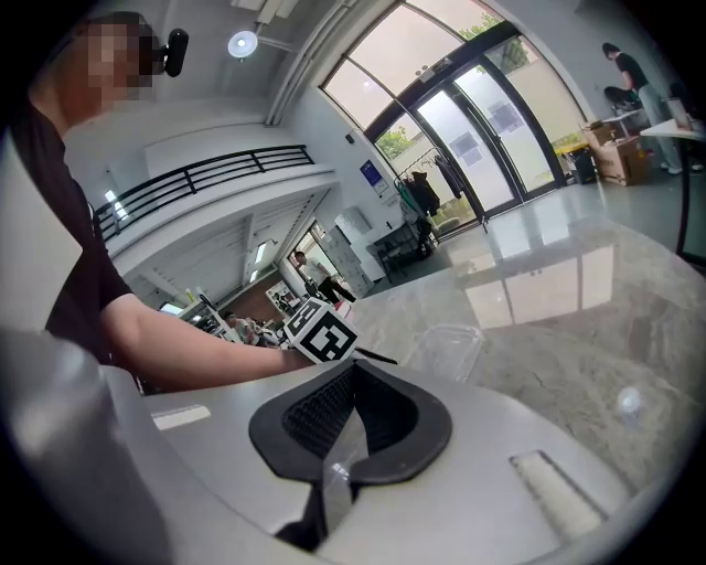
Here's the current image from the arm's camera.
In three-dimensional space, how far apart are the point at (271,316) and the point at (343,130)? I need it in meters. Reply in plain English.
The straight-line distance between the point at (271,316) and the point at (343,130) is 5.54 m.
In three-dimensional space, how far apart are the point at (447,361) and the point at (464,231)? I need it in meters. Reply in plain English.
The straight-line distance between the point at (447,361) and the point at (464,231) is 3.23 m.
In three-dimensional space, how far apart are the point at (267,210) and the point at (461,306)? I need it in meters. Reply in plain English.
The straight-line distance between the point at (267,210) and the point at (461,306) is 3.69 m.
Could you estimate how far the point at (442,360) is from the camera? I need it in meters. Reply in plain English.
The point at (442,360) sits 0.24 m from the camera.
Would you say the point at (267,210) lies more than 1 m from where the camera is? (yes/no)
yes
